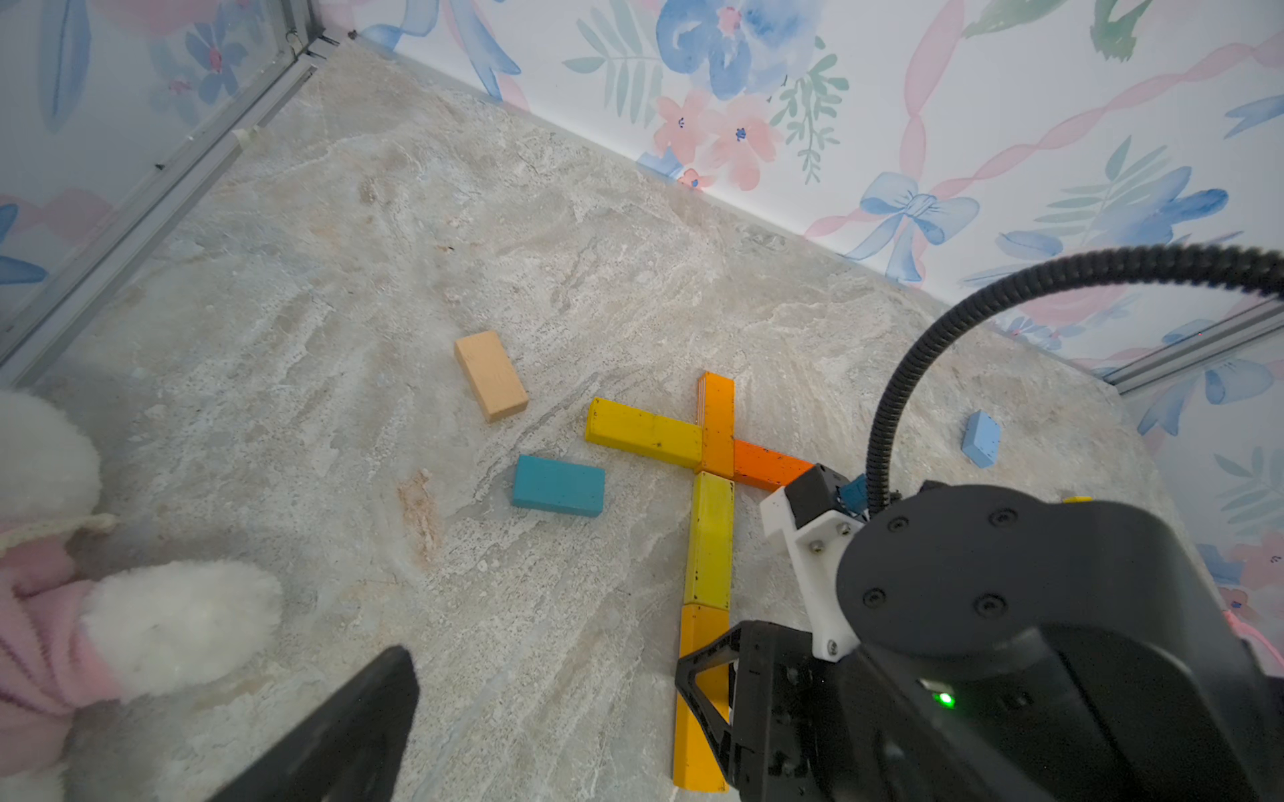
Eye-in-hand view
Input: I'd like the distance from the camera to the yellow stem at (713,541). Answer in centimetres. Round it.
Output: 32 centimetres or so.
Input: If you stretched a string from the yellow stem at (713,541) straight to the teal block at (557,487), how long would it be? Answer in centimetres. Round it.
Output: I'd say 12 centimetres.
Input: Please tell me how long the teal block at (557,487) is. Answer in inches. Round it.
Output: around 2 inches
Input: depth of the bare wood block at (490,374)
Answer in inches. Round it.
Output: Maybe 12 inches.
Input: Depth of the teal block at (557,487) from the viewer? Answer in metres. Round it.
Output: The depth is 0.29 metres.
